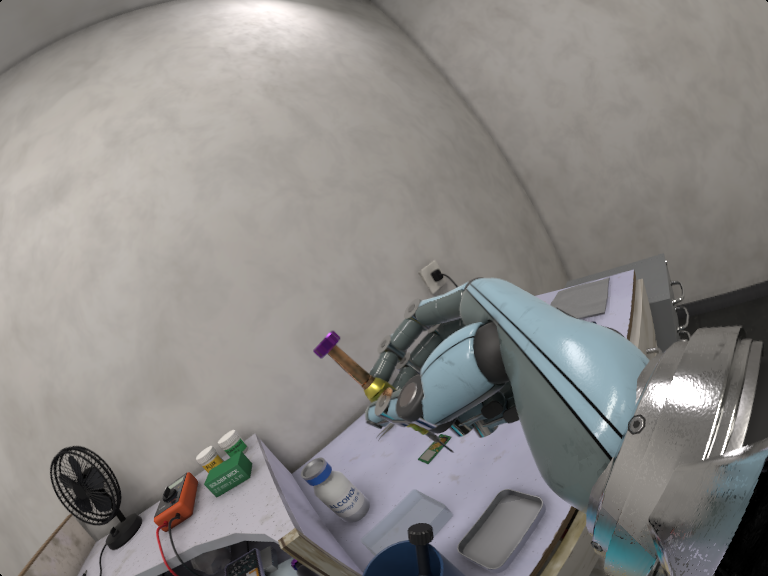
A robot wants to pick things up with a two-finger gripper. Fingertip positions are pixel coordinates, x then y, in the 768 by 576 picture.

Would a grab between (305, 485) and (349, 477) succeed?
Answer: Yes

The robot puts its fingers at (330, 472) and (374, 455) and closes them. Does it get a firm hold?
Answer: No

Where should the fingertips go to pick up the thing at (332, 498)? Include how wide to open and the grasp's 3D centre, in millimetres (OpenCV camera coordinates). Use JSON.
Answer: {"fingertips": [[310, 496], [344, 467]], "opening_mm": 66, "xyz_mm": [-78, 270, 332]}

